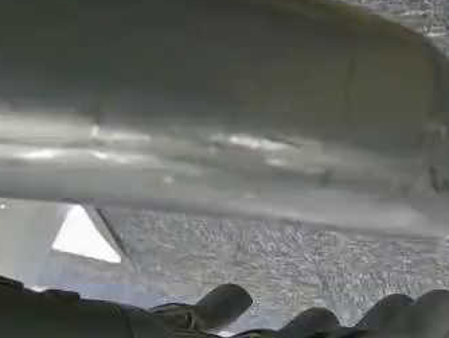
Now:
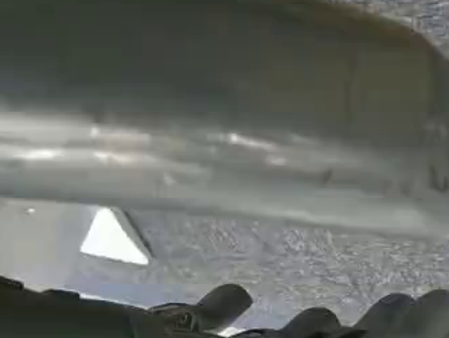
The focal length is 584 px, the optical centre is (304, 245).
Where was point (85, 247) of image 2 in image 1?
[57, 244]
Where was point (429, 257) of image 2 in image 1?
[397, 260]
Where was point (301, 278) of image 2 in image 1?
[272, 278]
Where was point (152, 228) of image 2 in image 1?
[125, 226]
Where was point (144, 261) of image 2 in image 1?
[117, 259]
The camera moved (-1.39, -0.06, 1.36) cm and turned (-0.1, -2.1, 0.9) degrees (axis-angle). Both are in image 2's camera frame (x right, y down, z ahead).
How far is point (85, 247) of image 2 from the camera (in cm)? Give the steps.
In image 1: (57, 244)
Lens distortion: small
With the camera's turn undone = (57, 244) rotated by (0.1, 2.1, -0.9) degrees = (82, 247)
Shift in x = 82 − 85 = -3 px, too small to triangulate
Depth by eye ≈ 138.4 cm
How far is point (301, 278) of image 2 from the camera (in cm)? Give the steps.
In image 1: (272, 278)
Lens distortion: small
With the camera's turn undone = (272, 278) rotated by (0.1, 2.1, -0.9) degrees = (294, 277)
Shift in x = 294 − 301 = -7 px, too small to triangulate
Depth by eye ≈ 114.5 cm
